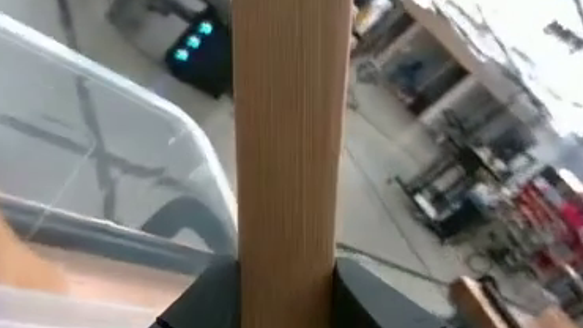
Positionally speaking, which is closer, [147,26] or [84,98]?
[84,98]

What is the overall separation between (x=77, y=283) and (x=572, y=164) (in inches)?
218.28

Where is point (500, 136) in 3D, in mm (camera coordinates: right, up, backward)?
(2128, 272, -5554)

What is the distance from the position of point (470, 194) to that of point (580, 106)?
1.267 meters

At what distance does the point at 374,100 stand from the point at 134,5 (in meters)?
3.137

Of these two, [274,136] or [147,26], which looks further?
[147,26]

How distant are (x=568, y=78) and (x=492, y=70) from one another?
2.221ft

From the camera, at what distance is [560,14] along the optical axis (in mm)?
5140

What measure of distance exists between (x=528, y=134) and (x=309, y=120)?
5.833m

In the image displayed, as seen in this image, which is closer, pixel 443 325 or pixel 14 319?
pixel 443 325

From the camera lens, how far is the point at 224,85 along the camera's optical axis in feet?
11.537

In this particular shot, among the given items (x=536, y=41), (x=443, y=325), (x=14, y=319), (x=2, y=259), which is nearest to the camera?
(x=443, y=325)

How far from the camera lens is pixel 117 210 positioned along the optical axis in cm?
39.8

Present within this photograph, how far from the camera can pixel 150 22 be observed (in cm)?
352.2

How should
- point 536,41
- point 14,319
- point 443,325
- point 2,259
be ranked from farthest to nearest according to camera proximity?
1. point 536,41
2. point 2,259
3. point 14,319
4. point 443,325

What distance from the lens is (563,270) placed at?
5080mm

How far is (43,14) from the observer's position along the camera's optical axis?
2536mm

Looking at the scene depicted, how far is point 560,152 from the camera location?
5.218 meters

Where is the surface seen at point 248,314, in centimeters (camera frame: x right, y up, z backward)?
(-0.9, -3.0, -9.9)

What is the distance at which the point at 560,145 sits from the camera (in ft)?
17.148

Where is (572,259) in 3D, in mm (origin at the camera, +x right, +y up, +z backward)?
(2619, -906, -5041)

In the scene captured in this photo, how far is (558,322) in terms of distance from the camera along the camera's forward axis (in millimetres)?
2161
